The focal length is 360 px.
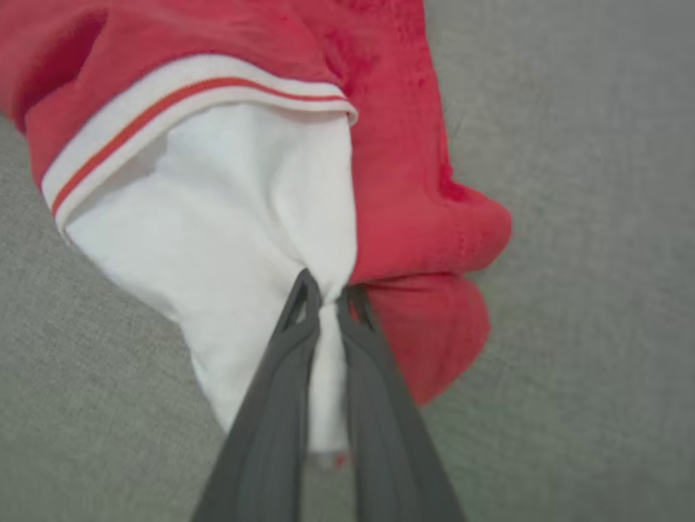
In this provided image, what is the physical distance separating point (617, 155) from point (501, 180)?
6.1 centimetres

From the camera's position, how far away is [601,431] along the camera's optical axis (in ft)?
0.44

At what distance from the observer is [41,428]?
0.437ft

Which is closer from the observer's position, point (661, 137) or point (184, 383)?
point (184, 383)

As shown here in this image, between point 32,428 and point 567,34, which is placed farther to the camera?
point 567,34

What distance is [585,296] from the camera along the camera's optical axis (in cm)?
15.1

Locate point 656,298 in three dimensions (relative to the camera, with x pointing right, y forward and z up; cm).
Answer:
(12.9, 15.2, -1.6)

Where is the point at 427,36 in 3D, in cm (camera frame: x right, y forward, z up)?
(4.3, 19.2, 12.2)

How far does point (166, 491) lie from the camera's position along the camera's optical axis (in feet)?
0.42

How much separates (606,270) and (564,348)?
40 millimetres

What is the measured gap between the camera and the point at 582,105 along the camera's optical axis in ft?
0.59

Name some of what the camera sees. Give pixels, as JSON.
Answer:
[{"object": "white sleeve", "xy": [238, 238]}]

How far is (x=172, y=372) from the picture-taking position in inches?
5.42

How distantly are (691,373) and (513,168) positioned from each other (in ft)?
0.35

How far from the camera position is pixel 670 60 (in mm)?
199

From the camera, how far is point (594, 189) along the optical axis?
0.544 feet

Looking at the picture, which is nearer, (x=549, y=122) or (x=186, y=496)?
(x=186, y=496)

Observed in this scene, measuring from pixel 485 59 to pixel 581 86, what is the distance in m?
0.05
